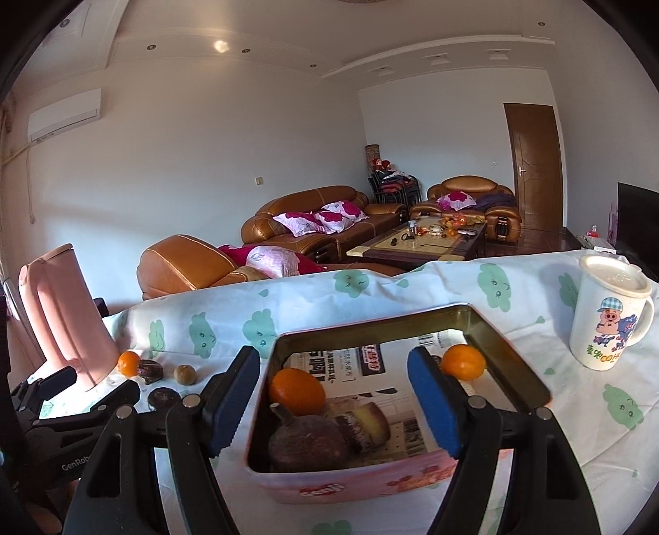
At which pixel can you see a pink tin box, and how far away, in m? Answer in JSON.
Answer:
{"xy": [510, 361], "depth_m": 0.164}

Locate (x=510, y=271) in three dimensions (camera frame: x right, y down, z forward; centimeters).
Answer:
(22.0, -1.5, 25.7)

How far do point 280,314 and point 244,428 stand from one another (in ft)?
0.46

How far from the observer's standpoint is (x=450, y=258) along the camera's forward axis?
135.5cm

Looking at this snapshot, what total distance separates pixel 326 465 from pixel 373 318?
0.555 ft

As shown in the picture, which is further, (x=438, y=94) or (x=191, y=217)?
(x=438, y=94)

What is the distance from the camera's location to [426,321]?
24.5 cm

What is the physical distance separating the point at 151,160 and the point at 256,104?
149.8 cm

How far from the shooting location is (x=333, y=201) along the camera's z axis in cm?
325.1

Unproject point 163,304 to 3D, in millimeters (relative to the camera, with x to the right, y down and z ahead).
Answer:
(-269, 34, 338)

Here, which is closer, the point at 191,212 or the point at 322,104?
the point at 191,212

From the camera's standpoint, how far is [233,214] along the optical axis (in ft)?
8.29

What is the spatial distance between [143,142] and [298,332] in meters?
2.57

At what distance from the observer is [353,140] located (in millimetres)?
3942

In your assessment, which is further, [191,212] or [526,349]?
[191,212]

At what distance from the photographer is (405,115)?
3.61 meters

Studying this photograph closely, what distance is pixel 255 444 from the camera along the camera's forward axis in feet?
0.43

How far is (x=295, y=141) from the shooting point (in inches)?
118.48

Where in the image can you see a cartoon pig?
(610, 314)

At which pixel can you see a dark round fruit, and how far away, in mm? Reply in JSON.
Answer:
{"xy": [309, 447], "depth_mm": 124}
